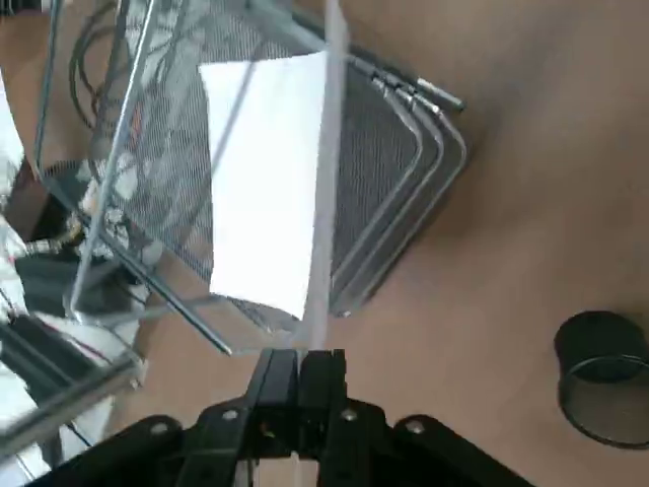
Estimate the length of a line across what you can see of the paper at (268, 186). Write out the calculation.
Physical size ≈ 21.2 cm
Edge pixels: (262, 61), (274, 306)
Size in the image = √((274 - 262)² + (306 - 61)²) = 245 px
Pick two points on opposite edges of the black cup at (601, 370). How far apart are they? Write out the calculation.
Physical size ≈ 12.3 cm
Edge pixels: (601, 310), (601, 441)
Size in the image = 441 - 310 = 131 px
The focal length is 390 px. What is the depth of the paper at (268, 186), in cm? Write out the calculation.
Depth = focal length · physical size / size in the image = 390 · 21.2 / 245 = 33.7 cm
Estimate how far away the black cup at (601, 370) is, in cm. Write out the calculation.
Depth = focal length · physical size / size in the image = 390 · 12.3 / 131 = 36.6 cm
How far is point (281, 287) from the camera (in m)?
0.361
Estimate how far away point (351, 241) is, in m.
0.325
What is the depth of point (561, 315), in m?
0.414
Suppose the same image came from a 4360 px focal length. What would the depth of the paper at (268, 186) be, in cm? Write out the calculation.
Depth = focal length · physical size / size in the image = 4360 · 21.2 / 245 = 377.3 cm
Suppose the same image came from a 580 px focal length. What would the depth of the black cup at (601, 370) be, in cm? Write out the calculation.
Depth = focal length · physical size / size in the image = 580 · 12.3 / 131 = 54.5 cm
